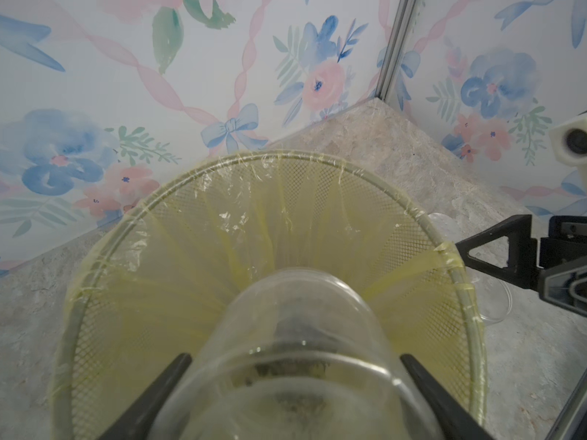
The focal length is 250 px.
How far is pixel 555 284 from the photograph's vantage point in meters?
0.137

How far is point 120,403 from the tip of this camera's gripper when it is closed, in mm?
137

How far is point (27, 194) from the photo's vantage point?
430mm

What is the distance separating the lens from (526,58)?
478mm

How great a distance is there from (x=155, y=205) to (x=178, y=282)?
0.065m

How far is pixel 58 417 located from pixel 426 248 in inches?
9.77

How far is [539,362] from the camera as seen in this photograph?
1.265 ft

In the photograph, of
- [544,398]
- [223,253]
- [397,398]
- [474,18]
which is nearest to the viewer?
[397,398]

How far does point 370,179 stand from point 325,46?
1.632 ft

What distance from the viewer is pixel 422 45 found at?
63.6 centimetres

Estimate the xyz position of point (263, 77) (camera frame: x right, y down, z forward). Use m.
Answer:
(-0.063, -0.289, 0.543)

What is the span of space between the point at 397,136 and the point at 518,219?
1.603 feet

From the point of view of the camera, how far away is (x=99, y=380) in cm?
15.2

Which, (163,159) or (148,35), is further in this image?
(163,159)

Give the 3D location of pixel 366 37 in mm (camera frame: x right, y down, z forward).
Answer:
(188, -436, 628)

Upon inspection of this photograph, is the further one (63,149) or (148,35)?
(63,149)

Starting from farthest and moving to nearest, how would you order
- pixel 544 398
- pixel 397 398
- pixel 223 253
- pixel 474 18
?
1. pixel 474 18
2. pixel 544 398
3. pixel 223 253
4. pixel 397 398

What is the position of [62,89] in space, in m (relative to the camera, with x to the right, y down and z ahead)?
(-0.335, -0.178, 0.374)

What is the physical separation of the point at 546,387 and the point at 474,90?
58.1 centimetres

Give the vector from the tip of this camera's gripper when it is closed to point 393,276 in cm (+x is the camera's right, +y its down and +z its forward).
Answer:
(8.9, -0.3, 12.9)

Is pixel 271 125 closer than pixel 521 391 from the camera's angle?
No

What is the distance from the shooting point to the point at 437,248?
7.23 inches

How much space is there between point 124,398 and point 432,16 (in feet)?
2.739

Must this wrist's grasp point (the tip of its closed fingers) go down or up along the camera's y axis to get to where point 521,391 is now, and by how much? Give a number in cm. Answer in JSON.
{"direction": "down", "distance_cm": 19.9}

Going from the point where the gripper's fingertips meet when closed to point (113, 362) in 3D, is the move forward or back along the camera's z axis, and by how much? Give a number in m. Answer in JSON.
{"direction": "forward", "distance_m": 0.069}

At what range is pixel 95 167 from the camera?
46.4 cm

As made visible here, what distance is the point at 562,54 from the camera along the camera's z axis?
0.435 m
